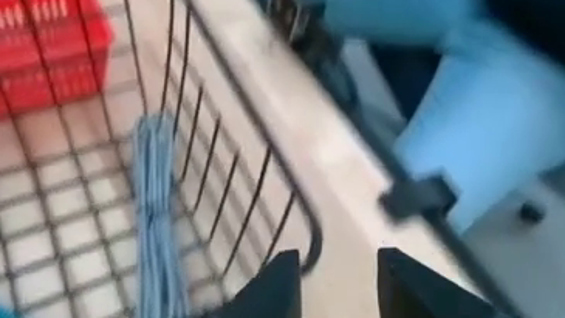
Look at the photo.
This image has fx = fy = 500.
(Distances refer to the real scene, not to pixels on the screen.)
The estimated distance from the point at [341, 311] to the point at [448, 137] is 45.5 cm.
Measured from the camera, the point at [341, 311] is 30.7 cm away.
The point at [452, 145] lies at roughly 68.8 cm from the camera.
